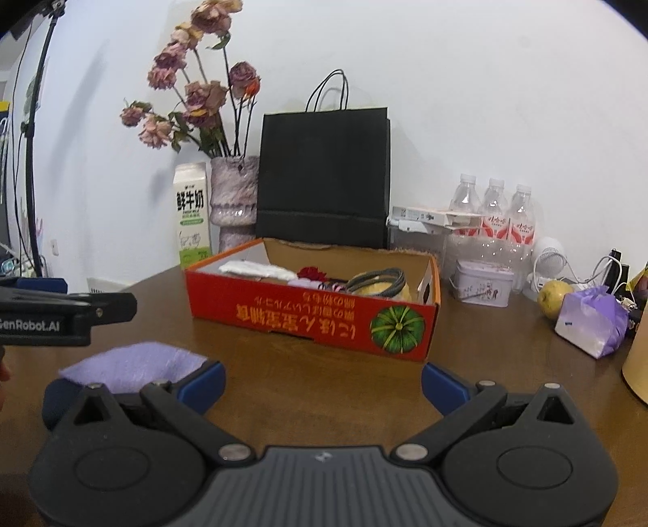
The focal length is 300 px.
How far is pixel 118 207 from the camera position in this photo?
0.875m

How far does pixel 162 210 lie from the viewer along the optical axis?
2.666ft

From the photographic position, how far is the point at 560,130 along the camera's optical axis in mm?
453

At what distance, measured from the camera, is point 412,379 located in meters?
0.282

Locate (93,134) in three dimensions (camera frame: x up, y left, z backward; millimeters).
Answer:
(536, 894, -843)

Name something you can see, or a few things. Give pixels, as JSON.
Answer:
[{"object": "coiled grey cable", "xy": [378, 280]}]

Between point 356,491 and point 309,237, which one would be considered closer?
point 356,491

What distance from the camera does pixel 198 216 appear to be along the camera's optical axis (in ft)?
1.952

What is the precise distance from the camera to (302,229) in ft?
1.872

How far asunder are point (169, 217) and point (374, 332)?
0.743 metres

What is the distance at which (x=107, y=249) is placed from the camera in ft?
3.111

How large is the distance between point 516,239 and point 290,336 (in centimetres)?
46.5

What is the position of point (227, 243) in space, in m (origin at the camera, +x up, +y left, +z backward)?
(0.046, 0.210, -0.632)

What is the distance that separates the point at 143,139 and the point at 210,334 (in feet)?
1.390

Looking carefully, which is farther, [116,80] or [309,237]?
[116,80]

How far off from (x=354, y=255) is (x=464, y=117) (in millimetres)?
376

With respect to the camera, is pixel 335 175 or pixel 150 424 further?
pixel 335 175

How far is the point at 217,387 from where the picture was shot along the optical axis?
0.359ft
